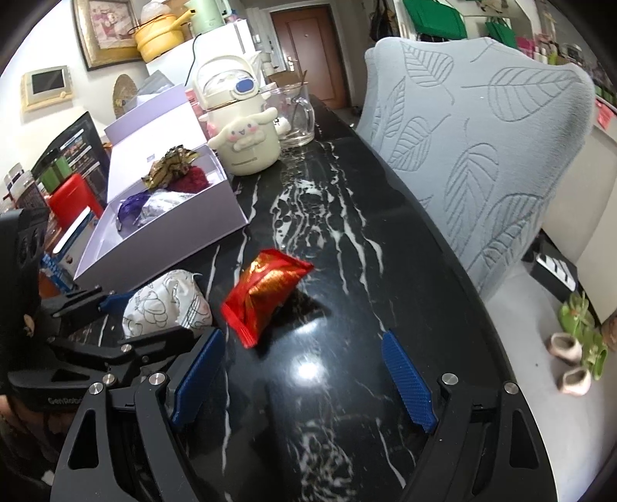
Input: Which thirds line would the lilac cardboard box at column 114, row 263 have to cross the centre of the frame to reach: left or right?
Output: right
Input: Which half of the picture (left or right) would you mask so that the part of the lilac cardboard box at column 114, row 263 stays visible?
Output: right
